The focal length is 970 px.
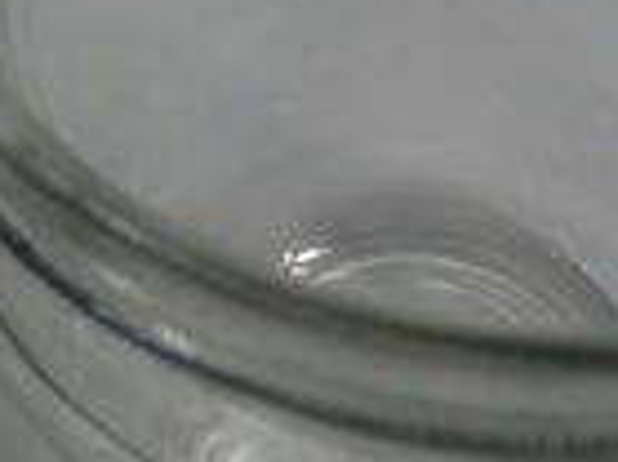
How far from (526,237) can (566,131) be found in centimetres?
2.7

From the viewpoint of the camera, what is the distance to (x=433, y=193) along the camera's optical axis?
17.6 centimetres

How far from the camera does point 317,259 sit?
17.0 cm

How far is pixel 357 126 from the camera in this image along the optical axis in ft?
0.608

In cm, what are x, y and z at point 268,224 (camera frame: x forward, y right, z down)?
(17.4, -0.7, -0.1)

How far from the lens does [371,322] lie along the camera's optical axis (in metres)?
0.154

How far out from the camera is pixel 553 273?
0.167 metres

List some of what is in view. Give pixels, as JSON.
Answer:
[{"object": "empty clear glass jar", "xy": [535, 135]}]

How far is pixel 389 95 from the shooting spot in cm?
19.0

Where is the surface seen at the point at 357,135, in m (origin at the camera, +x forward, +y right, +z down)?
(0.184, 0.009, -0.018)

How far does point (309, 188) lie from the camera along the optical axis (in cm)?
17.8

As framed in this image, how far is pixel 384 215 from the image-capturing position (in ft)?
0.571
